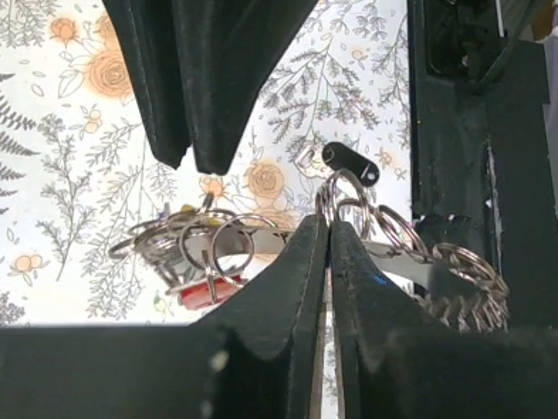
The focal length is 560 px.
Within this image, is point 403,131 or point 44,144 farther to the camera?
point 403,131

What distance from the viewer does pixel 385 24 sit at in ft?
1.556

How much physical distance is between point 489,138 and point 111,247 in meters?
0.308

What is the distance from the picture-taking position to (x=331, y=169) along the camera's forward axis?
0.429 m

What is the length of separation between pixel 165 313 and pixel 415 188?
20.7 centimetres

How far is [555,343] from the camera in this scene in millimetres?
32

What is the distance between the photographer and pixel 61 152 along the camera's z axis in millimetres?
412

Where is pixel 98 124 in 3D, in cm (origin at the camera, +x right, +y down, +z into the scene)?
(-13.2, -6.4, 42.1)

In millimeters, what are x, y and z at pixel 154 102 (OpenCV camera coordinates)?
(-34, -29, 153)

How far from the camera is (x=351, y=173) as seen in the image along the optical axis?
42.1 centimetres

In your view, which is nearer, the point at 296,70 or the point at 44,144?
the point at 44,144

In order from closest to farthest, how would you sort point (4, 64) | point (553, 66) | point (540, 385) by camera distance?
point (540, 385) → point (4, 64) → point (553, 66)

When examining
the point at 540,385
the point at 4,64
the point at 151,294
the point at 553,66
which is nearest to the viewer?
the point at 540,385

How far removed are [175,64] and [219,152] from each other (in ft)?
0.091

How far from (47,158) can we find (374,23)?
28.4 centimetres

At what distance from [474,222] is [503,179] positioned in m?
0.047

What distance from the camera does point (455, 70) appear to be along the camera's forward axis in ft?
1.518

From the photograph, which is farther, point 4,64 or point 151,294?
point 4,64

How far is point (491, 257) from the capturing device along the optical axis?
1.391 ft

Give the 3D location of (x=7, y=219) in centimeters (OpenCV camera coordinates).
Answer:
(-18.2, 0.6, 39.5)

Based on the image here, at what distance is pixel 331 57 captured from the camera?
45.9cm

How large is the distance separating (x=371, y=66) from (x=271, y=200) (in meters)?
0.148

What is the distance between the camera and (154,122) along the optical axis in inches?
6.18
